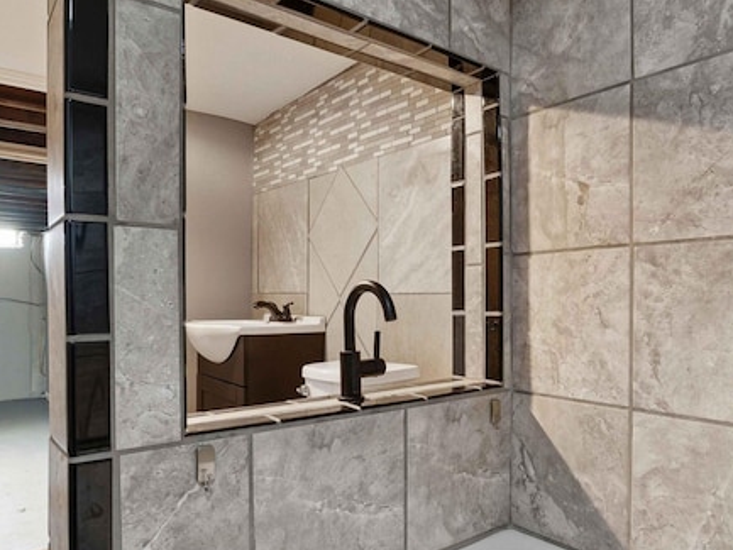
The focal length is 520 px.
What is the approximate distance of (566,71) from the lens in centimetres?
129

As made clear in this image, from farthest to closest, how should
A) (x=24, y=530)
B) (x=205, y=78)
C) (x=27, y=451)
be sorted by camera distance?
1. (x=27, y=451)
2. (x=24, y=530)
3. (x=205, y=78)

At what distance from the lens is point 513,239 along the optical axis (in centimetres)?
141

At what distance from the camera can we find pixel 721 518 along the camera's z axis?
935 mm

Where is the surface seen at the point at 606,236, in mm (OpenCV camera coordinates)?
(565, -91, 1172)

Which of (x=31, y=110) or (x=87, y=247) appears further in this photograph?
(x=31, y=110)

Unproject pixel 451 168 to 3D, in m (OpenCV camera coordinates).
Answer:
(0.26, -0.32, 1.58)

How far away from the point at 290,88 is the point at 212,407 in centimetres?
152

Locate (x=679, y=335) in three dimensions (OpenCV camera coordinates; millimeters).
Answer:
(661, 128, 1024)

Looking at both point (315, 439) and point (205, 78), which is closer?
point (315, 439)

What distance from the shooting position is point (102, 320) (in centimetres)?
89

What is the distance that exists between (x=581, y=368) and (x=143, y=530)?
970mm

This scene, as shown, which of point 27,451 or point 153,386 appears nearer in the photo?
point 153,386

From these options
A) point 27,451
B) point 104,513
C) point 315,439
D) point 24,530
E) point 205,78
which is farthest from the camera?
point 27,451

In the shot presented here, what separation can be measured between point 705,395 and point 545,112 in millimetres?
791

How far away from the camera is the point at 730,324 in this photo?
0.94 metres

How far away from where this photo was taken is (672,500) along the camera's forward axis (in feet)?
3.33

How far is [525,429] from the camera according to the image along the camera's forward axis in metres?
1.36

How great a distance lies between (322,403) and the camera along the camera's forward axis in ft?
3.93

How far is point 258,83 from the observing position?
224cm

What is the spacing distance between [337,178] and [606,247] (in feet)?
3.98

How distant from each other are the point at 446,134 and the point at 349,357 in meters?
0.79

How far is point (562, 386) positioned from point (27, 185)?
446 cm
